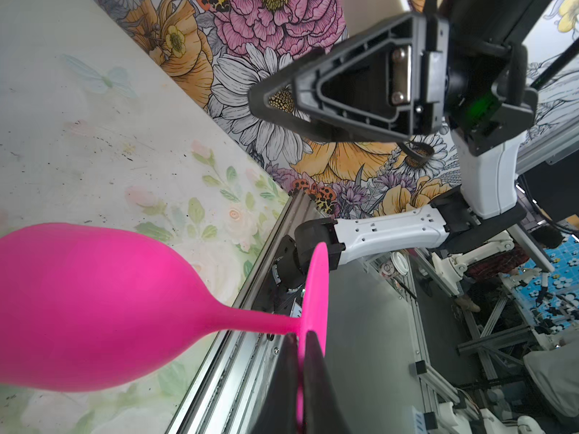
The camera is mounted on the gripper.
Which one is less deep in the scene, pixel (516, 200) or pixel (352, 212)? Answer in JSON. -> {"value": "pixel (516, 200)"}
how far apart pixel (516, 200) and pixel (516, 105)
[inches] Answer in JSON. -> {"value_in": 8.2}
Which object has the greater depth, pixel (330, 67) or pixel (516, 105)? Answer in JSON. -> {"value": "pixel (516, 105)"}
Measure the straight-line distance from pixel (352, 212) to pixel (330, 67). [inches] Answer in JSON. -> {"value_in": 25.2}
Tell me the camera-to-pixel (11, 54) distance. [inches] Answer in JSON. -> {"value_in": 14.7}
